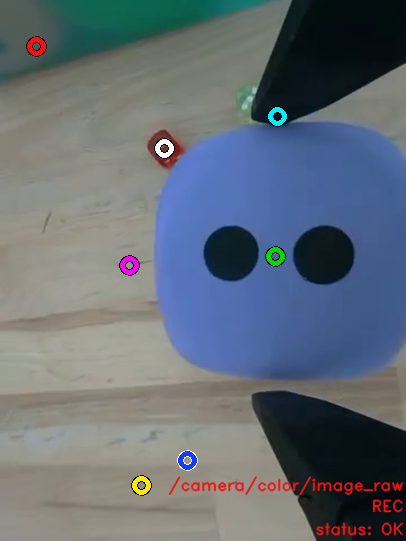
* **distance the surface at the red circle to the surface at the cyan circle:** 6.7 inches
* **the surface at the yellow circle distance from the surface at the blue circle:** 1.3 inches
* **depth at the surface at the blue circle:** 7.5 inches
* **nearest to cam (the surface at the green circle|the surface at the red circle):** The surface at the green circle
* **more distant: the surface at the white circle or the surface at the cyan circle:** The surface at the white circle
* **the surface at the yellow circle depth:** 7.8 inches
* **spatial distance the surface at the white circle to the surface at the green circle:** 4.6 inches
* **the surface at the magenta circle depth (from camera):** 7.9 inches
